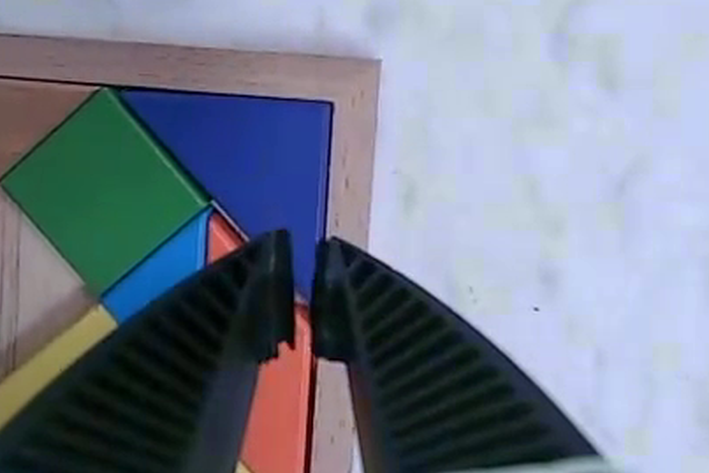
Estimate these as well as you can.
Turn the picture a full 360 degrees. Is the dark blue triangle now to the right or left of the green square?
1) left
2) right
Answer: 2) right
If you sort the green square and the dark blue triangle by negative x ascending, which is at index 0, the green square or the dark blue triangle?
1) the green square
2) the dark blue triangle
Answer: 2) the dark blue triangle
